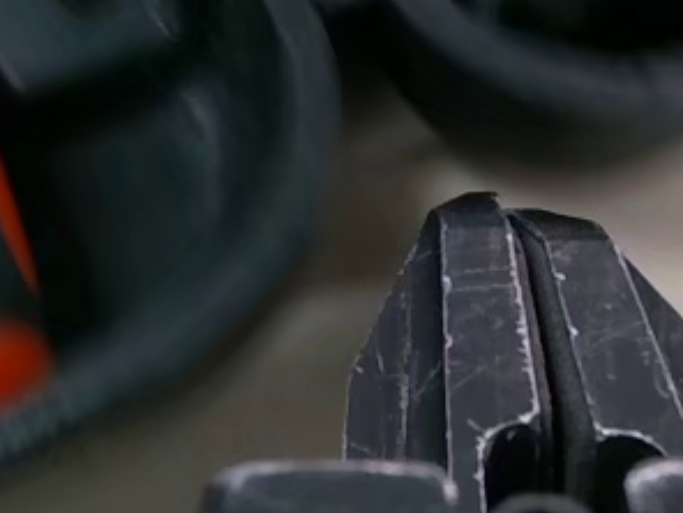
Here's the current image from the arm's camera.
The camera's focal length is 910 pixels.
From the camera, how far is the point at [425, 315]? 7.5 centimetres.
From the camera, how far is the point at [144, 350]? 8.1 centimetres.
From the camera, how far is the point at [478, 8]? 9.6 centimetres.
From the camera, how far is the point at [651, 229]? 10.8 centimetres.
